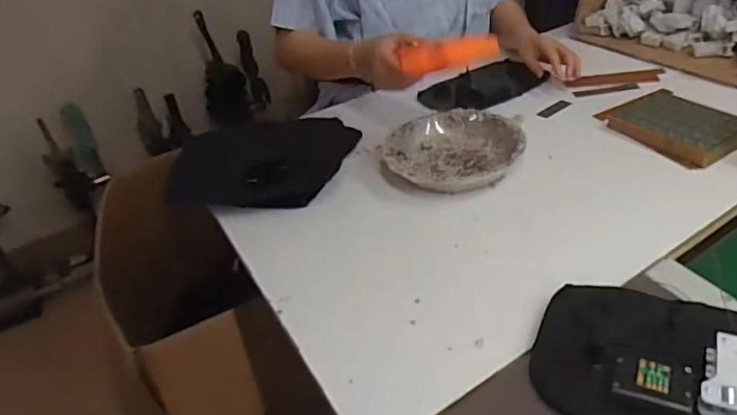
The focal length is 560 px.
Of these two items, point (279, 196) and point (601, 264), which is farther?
point (279, 196)

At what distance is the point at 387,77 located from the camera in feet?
2.60

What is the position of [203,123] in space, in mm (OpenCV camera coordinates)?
(-539, -287, 1975)

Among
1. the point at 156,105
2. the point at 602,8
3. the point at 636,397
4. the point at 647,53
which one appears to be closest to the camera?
the point at 636,397

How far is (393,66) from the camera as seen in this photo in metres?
0.77

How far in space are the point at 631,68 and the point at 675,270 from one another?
0.56 metres

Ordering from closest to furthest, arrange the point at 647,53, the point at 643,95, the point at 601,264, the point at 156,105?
the point at 601,264
the point at 643,95
the point at 647,53
the point at 156,105

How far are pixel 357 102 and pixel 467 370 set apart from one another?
61.4 cm

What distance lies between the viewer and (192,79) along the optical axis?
1922mm

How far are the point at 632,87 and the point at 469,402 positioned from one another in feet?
2.19

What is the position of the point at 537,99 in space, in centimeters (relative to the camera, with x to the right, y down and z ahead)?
(28.8, -18.2, 91.3)

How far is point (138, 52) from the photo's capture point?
1843 millimetres

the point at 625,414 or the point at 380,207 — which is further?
the point at 380,207

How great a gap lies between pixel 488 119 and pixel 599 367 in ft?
1.40

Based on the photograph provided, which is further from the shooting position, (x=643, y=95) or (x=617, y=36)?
(x=617, y=36)

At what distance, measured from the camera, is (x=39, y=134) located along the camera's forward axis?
1701 mm

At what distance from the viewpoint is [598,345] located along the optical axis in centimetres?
46.0

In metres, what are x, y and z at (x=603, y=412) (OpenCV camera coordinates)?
(0.182, 0.157, 0.430)

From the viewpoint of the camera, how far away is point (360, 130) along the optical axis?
90.8 centimetres

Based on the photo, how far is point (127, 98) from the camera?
1.88 meters

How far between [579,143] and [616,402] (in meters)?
0.43

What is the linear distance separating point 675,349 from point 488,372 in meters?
0.15

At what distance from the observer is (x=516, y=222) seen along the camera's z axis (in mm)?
649
